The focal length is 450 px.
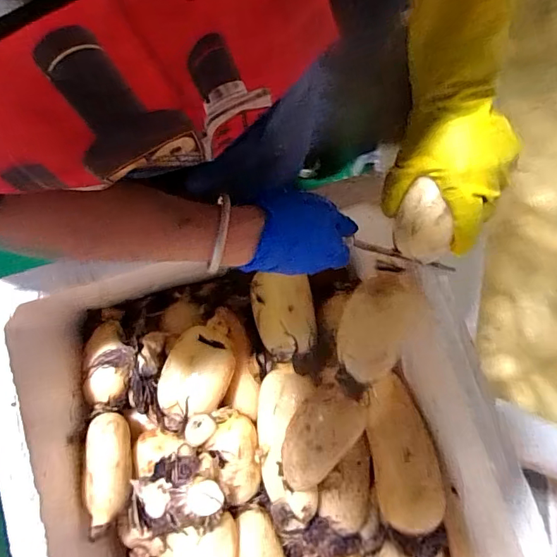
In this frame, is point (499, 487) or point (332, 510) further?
point (332, 510)

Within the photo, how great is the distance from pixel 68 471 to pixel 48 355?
0.12m

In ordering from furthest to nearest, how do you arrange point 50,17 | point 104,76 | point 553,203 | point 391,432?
point 553,203
point 391,432
point 104,76
point 50,17

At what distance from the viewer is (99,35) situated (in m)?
0.17

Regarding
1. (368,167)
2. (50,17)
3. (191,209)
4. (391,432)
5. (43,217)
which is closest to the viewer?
(50,17)

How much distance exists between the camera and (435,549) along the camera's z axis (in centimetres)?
52.2

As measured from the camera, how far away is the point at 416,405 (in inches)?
21.71

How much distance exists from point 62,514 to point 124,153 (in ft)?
1.22

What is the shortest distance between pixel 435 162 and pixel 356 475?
14.96 inches

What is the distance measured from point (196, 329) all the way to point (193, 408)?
9.5 cm

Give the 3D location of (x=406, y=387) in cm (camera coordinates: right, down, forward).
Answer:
(14.5, 12.3, 55.7)

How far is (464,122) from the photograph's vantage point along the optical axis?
1.209 feet

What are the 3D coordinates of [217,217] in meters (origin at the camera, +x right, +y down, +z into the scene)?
(-0.047, -0.047, 0.333)

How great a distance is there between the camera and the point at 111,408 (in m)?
0.53

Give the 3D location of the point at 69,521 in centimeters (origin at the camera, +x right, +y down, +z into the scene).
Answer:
(-20.5, 23.4, 44.2)

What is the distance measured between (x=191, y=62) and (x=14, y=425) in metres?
0.36

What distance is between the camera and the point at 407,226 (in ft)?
1.33

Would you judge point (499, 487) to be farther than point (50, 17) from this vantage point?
Yes

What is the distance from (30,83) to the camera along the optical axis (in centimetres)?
17.1

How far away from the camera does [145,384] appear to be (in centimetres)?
56.5

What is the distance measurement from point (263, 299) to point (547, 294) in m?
0.69

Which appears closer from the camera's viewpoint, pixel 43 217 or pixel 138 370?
pixel 43 217

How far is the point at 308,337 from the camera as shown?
569 mm
